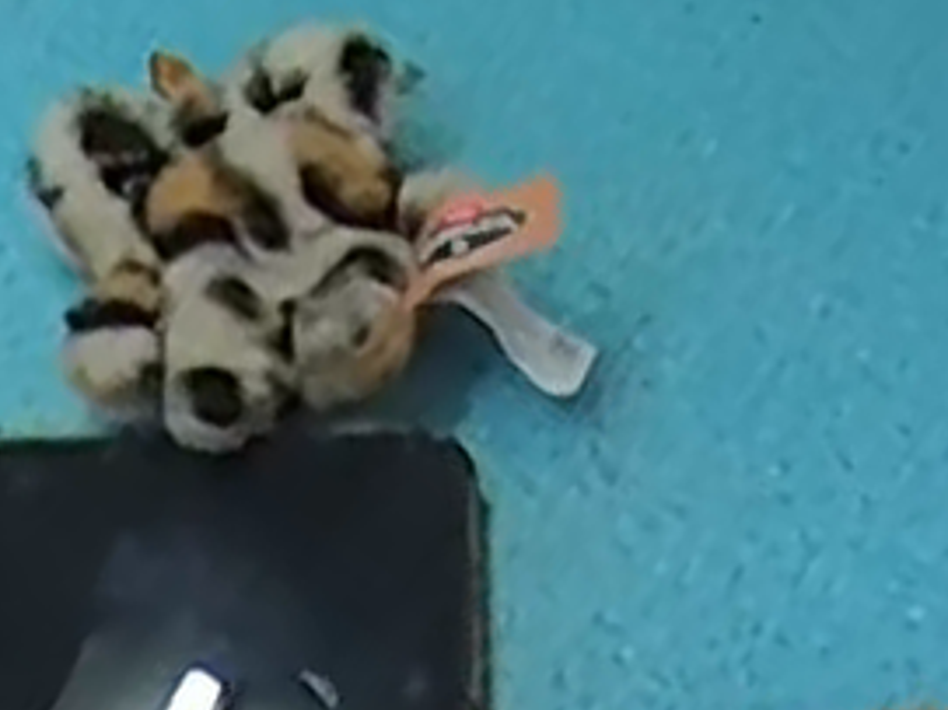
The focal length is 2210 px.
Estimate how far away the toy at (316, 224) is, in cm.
50.0
